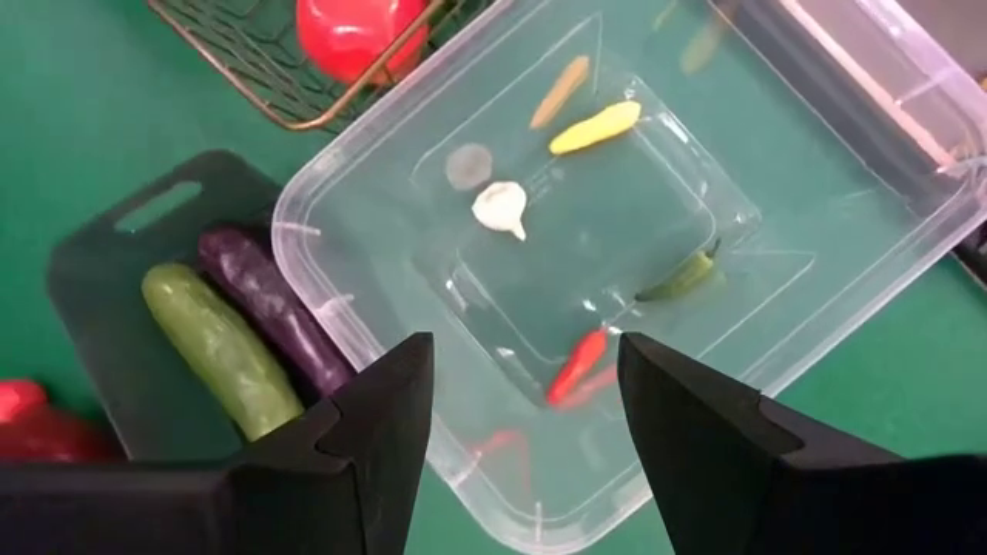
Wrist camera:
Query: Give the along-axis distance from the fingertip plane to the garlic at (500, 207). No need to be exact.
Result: 23 centimeters
